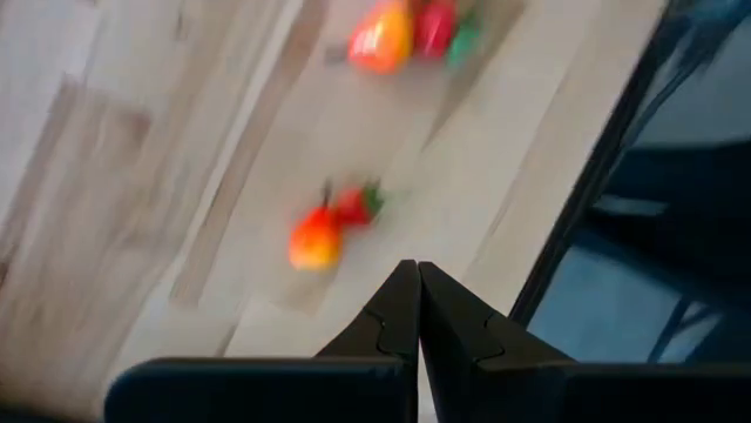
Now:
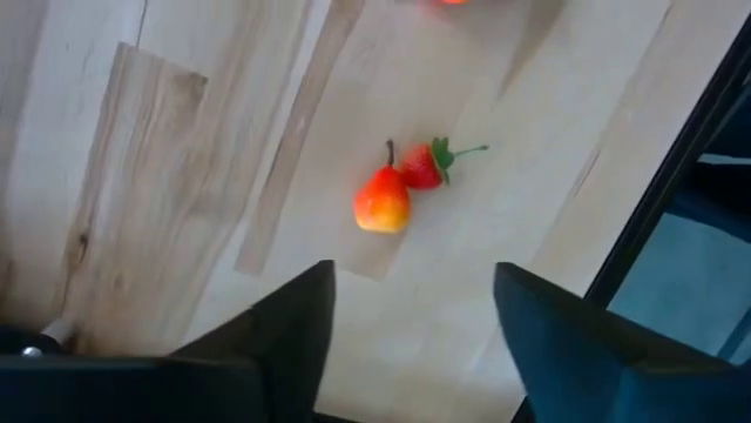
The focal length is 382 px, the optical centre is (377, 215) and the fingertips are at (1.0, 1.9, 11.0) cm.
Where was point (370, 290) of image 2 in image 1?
[302, 325]
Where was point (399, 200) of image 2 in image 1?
[331, 239]
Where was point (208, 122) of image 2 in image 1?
[151, 159]
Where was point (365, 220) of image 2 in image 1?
[298, 257]
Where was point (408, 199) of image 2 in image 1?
[340, 237]
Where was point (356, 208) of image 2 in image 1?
[291, 245]
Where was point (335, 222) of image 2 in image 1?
[271, 257]
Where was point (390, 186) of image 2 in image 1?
[323, 225]
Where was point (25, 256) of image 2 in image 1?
out of view
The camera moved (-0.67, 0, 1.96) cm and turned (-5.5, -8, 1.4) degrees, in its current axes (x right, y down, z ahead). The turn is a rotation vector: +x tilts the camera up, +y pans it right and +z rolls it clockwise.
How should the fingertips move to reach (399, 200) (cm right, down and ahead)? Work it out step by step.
In image 1: (331, 239)
Lens distortion: small
Without the rotation = (331, 239) rotated by (5.5, 8, -1.4) degrees = (385, 203)
Disparity in x = 385 − 399 = -14 px
Pixels from centre = 385 − 377 = 8 px
Depth = (focal length × move right − pixels from centre × move ahead) ÷ disparity = (382 × (-0.67) − 8 × 1.96) ÷ (-14) = (-255.94 − 15.68) ÷ (-14) = -271.62 ÷ (-14) = 19.4 cm
Right of the camera = (x − centre x) × depth ÷ focal length = (399 − 377) × 19.4 ÷ 382 = 1.1 cm
Down from the camera = (y − centre y) × depth ÷ focal length = (200 − 215) × 19.4 ÷ 382 = -0.8 cm
Offset = (right, down, depth) − fingertips = (1.1, -0.8, 19.4) − (1.0, 1.9, 11.0) = (0.1, -2.7, 8.4) cm
Would the fingertips close on that exact spot? no
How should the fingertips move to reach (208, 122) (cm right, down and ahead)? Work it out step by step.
In image 1: (151, 159)
Lens distortion: small
Without the rotation = (151, 159) rotated by (5.5, 8, -1.4) degrees = (213, 131)
Disparity in y = 131 − 122 = 9 px, too small to triangulate
Depth ≈ 20.0 cm
Right of the camera ≈ -9.0 cm
Down from the camera ≈ -4.9 cm
Offset = (right, down, depth) − fingertips = (-9.0, -4.9, 20.0) − (1.0, 1.9, 11.0) = (-10.0, -6.8, 9.0) cm
Would the fingertips close on that exact spot? no
